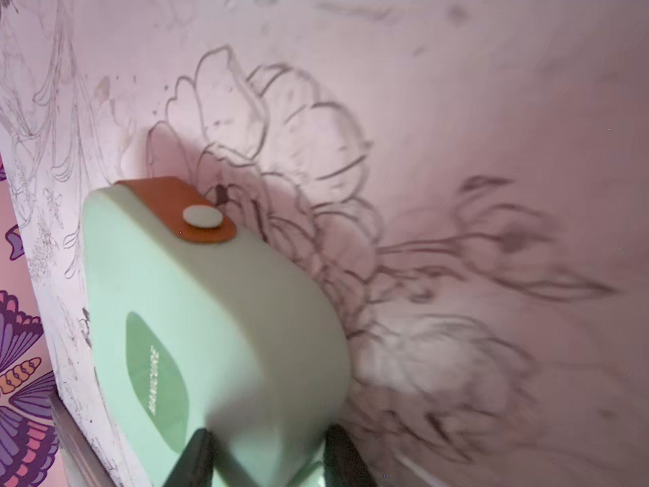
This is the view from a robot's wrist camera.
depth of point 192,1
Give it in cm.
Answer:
9.8 cm
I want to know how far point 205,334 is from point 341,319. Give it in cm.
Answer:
3.5 cm
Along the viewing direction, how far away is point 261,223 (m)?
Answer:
0.100 m
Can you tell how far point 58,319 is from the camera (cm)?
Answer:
29.2 cm
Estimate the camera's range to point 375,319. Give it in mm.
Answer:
84 mm
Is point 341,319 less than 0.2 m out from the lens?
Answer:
Yes
